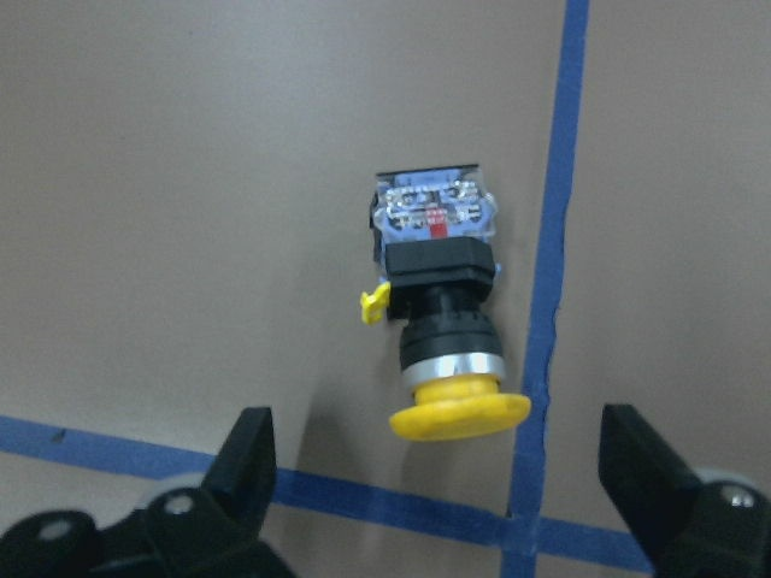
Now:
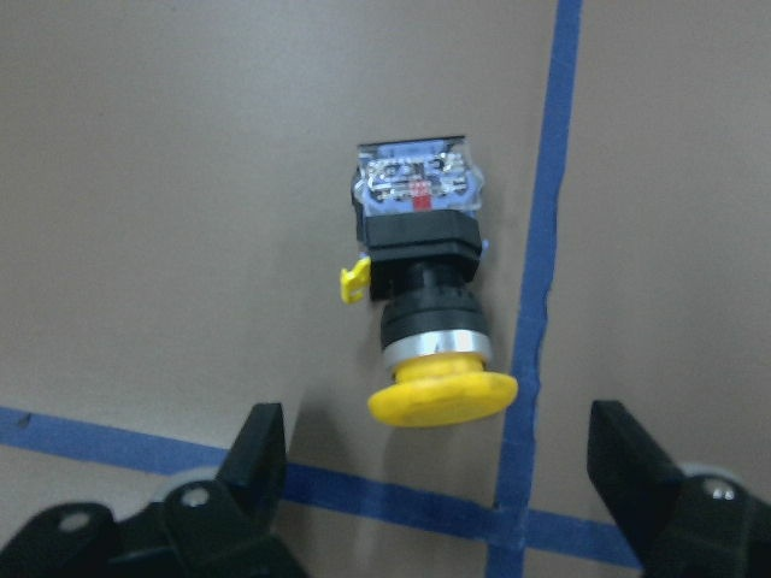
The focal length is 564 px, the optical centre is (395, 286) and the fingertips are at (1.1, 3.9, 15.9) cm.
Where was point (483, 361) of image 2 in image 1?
[498, 381]
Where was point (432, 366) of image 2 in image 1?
[451, 387]
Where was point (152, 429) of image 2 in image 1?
[182, 443]
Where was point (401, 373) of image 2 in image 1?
[421, 394]
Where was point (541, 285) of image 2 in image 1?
[550, 304]
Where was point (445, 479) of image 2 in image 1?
[460, 489]
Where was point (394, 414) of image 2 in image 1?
[414, 432]
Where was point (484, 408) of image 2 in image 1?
[500, 425]
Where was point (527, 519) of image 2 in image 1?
[538, 527]
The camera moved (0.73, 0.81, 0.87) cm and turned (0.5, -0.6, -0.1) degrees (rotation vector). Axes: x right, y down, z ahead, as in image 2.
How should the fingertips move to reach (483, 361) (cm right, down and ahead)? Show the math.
Same point in image 1: (498, 381)
Lens distortion: small
Without the rotation = (498, 381) rotated by (-0.5, 0.6, 0.1) degrees = (504, 386)
Disparity in y = 386 - 361 = 25 px
Pixels from centre = 386 - 286 = 100 px
Depth = (focal length * move down - pixels from centre * move ahead) / disparity = (564 * 0.81 - 100 * 0.87) / 25 = (456.84 - 87) / 25 = 369.84 / 25 = 14.8 cm
Right of the camera = (x - centre x) * depth / focal length = (483 - 395) * 14.8 / 564 = 2.3 cm
Down from the camera = (y - centre y) * depth / focal length = (361 - 286) * 14.8 / 564 = 2.0 cm
From the fingertips = (right, down, depth) - fingertips = (2.3, 2.0, 14.8) - (1.1, 3.9, 15.9) = (1.2, -1.9, -1.1) cm
Between the fingers? no
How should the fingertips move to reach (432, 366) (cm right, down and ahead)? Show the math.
Same point in image 1: (451, 387)
Lens distortion: small
Without the rotation = (451, 387) rotated by (-0.5, 0.6, 0.1) degrees = (457, 392)
Disparity in y = 392 - 366 = 26 px
Pixels from centre = 392 - 286 = 106 px
Depth = (focal length * move down - pixels from centre * move ahead) / disparity = (564 * 0.81 - 106 * 0.87) / 26 = (456.84 - 92.22) / 26 = 364.62 / 26 = 14.0 cm
Right of the camera = (x - centre x) * depth / focal length = (432 - 395) * 14.0 / 564 = 0.9 cm
Down from the camera = (y - centre y) * depth / focal length = (366 - 286) * 14.0 / 564 = 2.0 cm
From the fingertips = (right, down, depth) - fingertips = (0.9, 2.0, 14.0) - (1.1, 3.9, 15.9) = (-0.2, -1.9, -1.9) cm
Between the fingers? no
